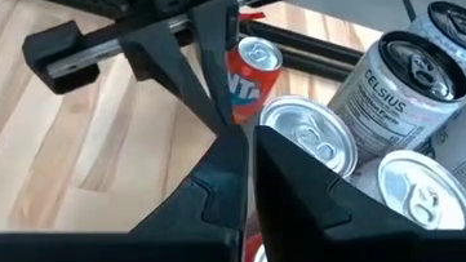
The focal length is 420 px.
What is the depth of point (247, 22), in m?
0.69
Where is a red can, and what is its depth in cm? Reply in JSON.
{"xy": [253, 58], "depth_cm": 47.3}
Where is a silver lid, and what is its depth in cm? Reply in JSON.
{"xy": [302, 119], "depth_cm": 22.2}
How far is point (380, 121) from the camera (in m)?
0.23
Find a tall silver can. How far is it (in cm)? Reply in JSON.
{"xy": [448, 25], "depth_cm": 27.1}
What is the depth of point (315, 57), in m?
0.70
